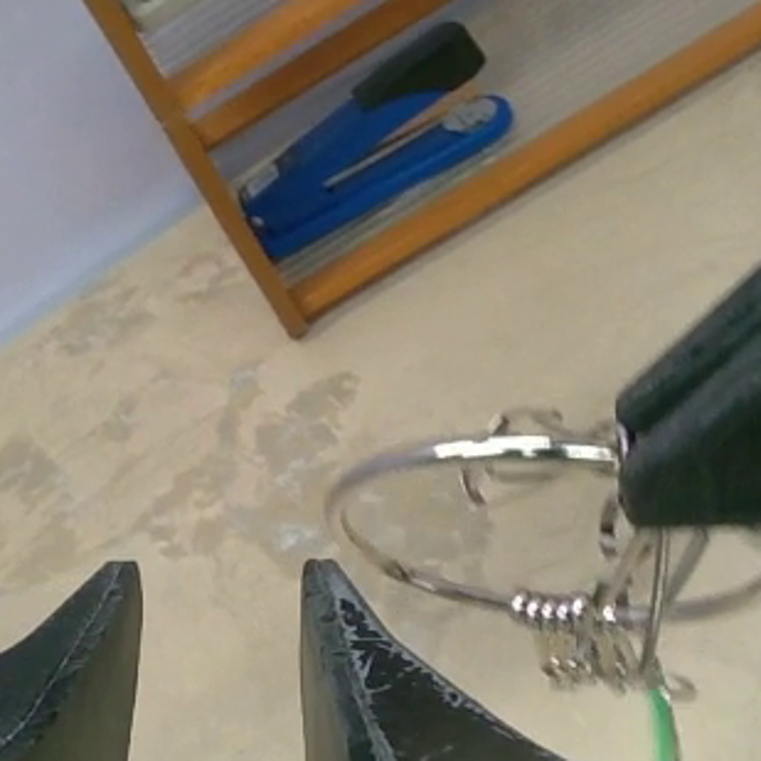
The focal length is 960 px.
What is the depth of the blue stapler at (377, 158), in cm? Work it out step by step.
Physical size ≈ 5.4 cm
Opposite edges: (344, 105), (399, 192)
Size in the image = √((399 − 344)² + (192 − 105)²) = 103 px
Depth = focal length × physical size ÷ size in the image = 960 × 5.4 ÷ 103 = 50.3 cm
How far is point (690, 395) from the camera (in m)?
0.134
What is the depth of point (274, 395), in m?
0.488
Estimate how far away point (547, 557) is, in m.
0.389
